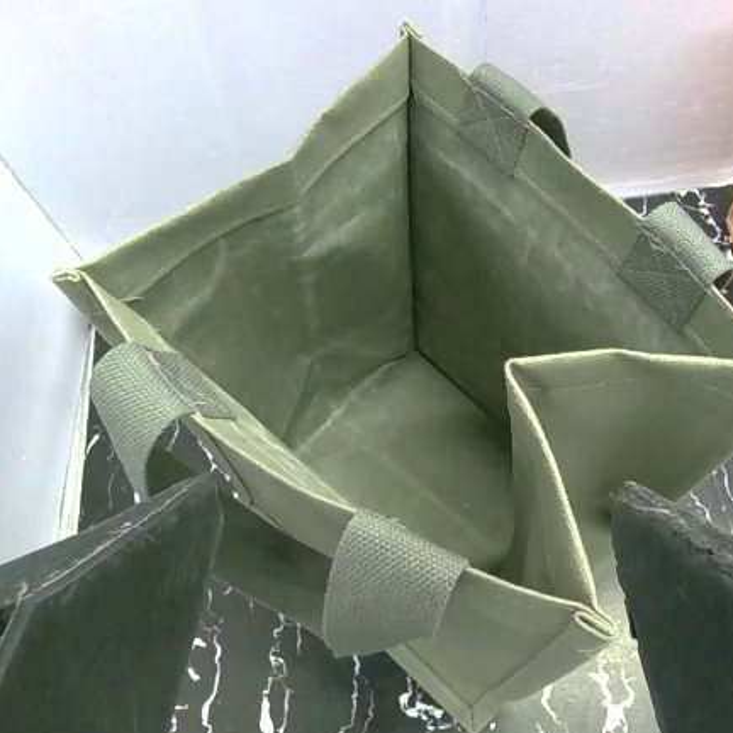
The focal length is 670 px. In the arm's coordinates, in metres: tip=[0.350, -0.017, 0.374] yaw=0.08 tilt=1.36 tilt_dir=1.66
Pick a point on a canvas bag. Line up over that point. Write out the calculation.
Canvas bag: pixel (314, 304)
Where the gripper would land: (419, 551)
Error right in the image ~ -0.072 m
Error up in the image ~ 0.195 m
Image right, in the arm's axes = (cos(yaw), sin(yaw)) = (cos(0.08), sin(0.08)) = (0.997, 0.080)
Image up, in the arm's axes = (-sin(yaw), cos(yaw)) = (-0.080, 0.997)
Move = error right * image right + error up * image up = -0.072 * (0.997, 0.080) + 0.195 * (-0.080, 0.997) = (-0.087, 0.189) m
Goal = tip + move = (0.350, -0.017) + (-0.087, 0.189) = (0.263, 0.172) m
Length of the move = sqrt((-0.087)**2 + 0.189**2) = 0.208 m
Lined up before moving (within 0.02 m)? 0.208 >= 0.02, so no
